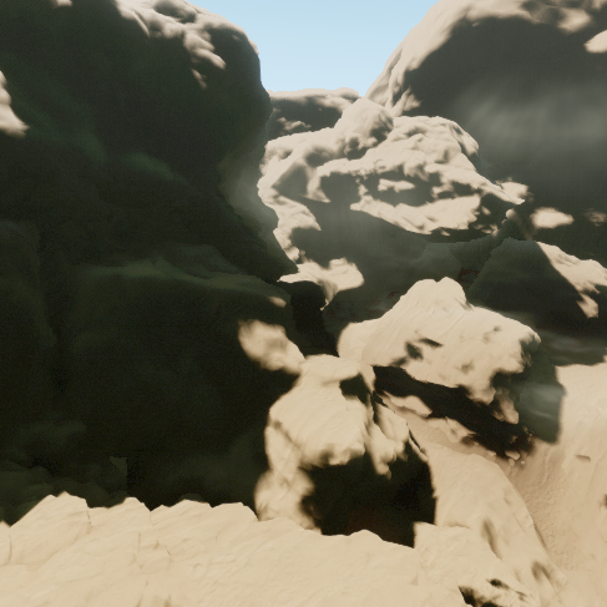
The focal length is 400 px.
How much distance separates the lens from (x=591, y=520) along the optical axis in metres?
27.5

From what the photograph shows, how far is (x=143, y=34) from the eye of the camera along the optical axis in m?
35.8

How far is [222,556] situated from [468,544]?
1347 cm

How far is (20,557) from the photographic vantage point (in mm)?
13433

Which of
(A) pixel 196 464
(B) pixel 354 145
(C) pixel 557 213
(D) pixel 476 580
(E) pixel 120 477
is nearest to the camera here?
(D) pixel 476 580

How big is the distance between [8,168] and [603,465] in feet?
144

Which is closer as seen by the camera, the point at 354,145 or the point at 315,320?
the point at 315,320

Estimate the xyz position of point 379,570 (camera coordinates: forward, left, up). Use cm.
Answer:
(1564, -309, -1081)

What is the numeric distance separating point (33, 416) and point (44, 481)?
4598 mm

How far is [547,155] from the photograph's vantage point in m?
80.3

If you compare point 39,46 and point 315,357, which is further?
point 39,46

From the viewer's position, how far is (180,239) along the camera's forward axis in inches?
1340

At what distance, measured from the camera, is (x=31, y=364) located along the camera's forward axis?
2089 cm

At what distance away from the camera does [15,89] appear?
1001 inches

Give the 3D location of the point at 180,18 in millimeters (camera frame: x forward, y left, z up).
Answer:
(40409, 12012, 27791)

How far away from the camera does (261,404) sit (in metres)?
25.3

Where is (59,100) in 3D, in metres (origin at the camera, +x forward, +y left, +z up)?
(28.71, 17.00, 14.10)

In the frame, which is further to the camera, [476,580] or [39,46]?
[39,46]

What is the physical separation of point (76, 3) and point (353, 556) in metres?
42.0

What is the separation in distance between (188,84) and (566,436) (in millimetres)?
45636

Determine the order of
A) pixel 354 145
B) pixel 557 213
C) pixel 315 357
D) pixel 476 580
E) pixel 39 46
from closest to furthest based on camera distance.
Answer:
pixel 476 580 < pixel 315 357 < pixel 39 46 < pixel 354 145 < pixel 557 213

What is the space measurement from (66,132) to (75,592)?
27180 millimetres

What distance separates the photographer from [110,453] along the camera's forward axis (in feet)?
70.7
